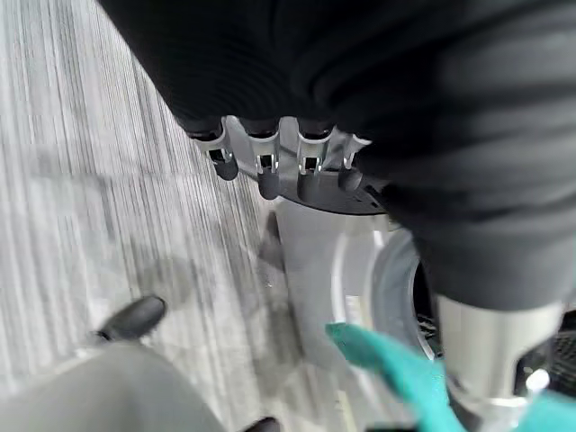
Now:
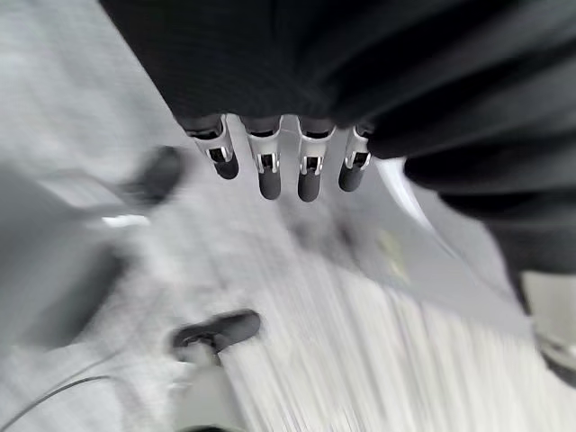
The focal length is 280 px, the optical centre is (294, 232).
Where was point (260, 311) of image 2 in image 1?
out of view
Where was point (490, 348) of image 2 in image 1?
out of view
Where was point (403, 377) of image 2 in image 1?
out of view
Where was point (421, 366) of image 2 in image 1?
out of view
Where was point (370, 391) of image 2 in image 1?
out of view
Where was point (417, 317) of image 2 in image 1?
out of view
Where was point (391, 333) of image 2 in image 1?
out of view
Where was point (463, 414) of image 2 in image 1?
out of view
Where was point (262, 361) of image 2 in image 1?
out of view
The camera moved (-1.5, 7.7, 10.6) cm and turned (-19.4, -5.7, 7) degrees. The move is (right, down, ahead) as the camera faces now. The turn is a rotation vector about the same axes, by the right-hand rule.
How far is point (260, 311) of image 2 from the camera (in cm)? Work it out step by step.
In image 1: out of view, so can't triangulate
Estimated depth ≈ 58.4 cm
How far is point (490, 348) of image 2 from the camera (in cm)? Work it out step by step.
In image 1: out of view, so can't triangulate
Estimated depth ≈ 85.5 cm
